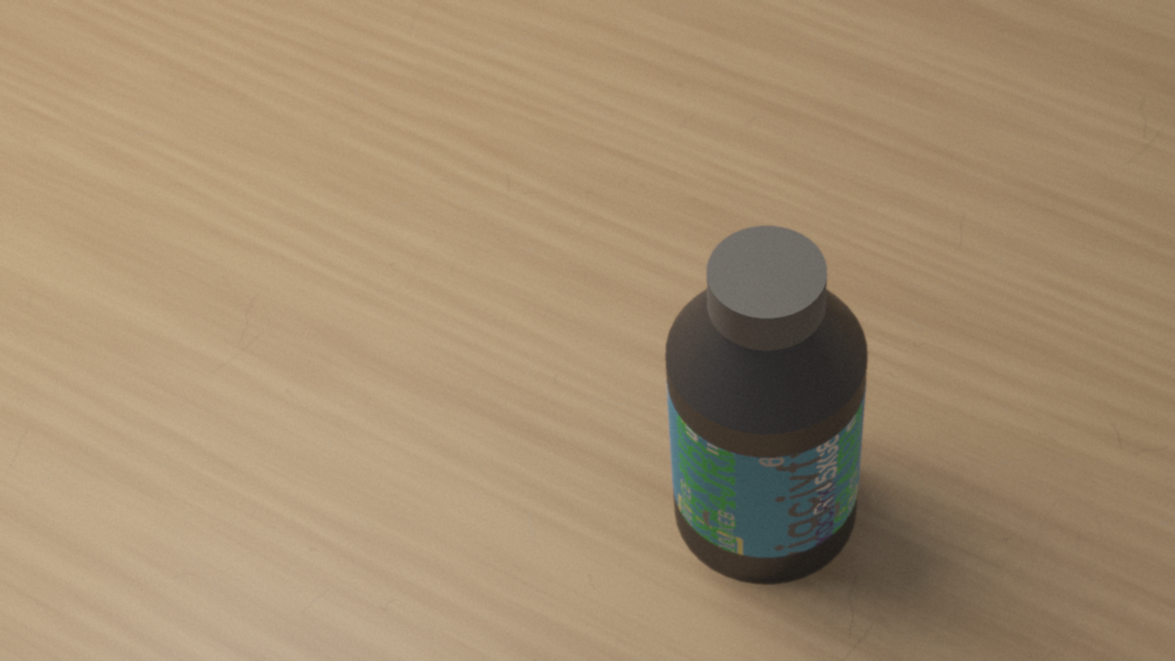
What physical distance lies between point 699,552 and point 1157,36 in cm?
26.3

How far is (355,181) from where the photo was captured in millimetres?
659

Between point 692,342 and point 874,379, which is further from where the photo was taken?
point 874,379

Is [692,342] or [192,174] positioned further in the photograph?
[192,174]

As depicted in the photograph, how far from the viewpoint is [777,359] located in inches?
19.17

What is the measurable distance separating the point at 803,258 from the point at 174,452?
0.714ft

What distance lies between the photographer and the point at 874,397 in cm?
59.0

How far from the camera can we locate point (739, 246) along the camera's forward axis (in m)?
0.490

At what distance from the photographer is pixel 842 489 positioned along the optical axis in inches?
20.87

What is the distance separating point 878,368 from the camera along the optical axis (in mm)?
596

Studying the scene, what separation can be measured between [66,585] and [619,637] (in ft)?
0.534

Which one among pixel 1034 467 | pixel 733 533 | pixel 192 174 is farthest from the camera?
pixel 192 174

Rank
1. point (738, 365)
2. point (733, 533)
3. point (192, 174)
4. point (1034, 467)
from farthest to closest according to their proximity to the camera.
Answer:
1. point (192, 174)
2. point (1034, 467)
3. point (733, 533)
4. point (738, 365)

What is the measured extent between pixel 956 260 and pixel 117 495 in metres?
0.271

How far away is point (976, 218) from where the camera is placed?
2.070ft

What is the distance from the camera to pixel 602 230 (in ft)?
2.094

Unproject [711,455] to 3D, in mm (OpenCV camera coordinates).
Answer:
(33, 33, 510)

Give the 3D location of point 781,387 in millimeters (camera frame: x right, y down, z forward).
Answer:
(49, 14, 490)

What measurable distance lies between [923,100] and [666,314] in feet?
0.414

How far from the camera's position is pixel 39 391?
2.011 feet

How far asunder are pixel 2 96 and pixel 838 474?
0.349 metres

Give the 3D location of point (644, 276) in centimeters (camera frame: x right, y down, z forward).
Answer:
(1.8, -1.7, 62.5)

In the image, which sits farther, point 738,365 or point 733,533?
point 733,533
